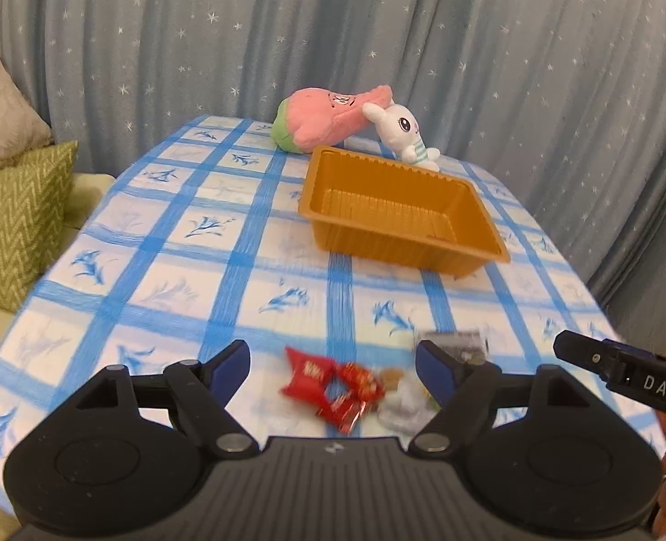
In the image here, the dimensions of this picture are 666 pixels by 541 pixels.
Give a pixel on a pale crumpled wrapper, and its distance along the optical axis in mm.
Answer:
(399,405), 258 mm

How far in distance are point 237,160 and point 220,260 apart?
281 millimetres

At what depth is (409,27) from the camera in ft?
2.10

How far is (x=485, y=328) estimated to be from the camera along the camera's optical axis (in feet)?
1.22

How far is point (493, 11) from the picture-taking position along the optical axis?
62.7 centimetres

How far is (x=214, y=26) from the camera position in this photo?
0.64 metres

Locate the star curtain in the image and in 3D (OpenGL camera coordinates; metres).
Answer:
(342,35), at (0.026, 0.621, -0.738)

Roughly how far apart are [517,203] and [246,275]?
646 mm

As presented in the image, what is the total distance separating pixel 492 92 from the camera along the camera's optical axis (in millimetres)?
779

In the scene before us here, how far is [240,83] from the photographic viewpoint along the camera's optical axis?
746 millimetres

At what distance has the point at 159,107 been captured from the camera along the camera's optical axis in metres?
0.78

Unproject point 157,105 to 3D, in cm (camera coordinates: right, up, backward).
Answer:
(-49.4, 46.0, -77.5)

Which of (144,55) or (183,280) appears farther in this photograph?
(144,55)

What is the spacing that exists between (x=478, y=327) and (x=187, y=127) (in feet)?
2.31

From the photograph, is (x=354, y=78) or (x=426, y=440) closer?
(x=426, y=440)

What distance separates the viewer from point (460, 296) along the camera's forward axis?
0.41 m

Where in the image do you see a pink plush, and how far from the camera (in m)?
(324, 116), 0.577 m

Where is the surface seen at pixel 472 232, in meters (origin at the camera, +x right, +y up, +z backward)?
(0.206, 0.055, -0.470)

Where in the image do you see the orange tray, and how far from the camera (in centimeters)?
(401, 212), 53.2 centimeters

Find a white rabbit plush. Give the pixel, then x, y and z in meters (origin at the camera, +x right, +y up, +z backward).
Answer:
(401, 133), at (0.126, 0.253, -0.579)

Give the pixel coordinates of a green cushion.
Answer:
[23, 221]

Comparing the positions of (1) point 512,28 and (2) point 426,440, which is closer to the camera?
(2) point 426,440

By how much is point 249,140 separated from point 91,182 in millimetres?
515
